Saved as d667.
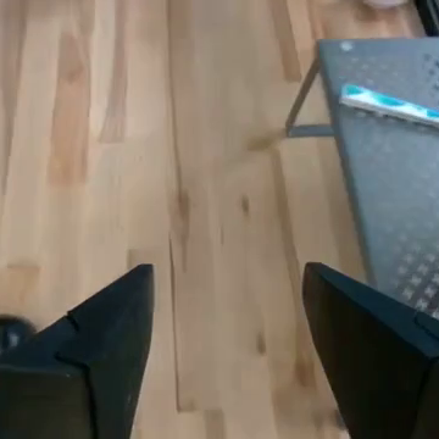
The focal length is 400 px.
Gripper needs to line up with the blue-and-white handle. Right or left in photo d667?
right
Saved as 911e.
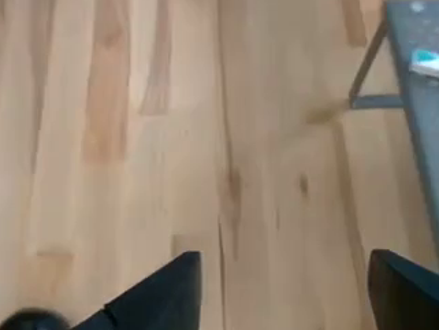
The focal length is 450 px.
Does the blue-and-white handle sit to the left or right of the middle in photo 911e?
right
